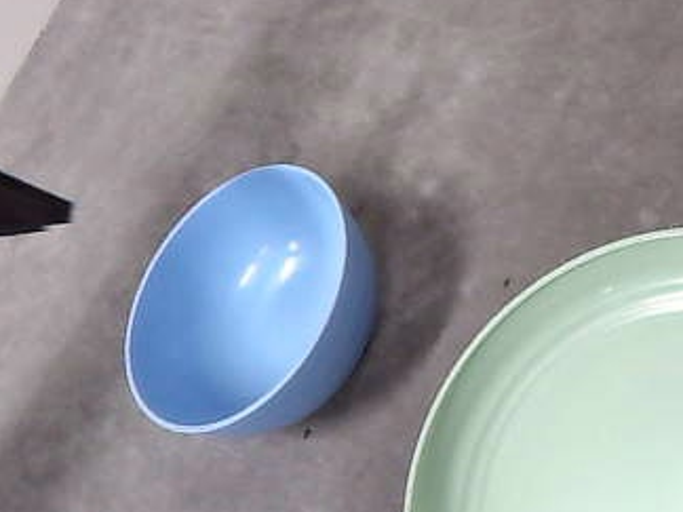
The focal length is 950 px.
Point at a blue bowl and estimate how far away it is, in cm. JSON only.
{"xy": [254, 308], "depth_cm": 49.8}
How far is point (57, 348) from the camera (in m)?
0.599
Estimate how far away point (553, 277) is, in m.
0.375
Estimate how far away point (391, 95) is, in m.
0.519
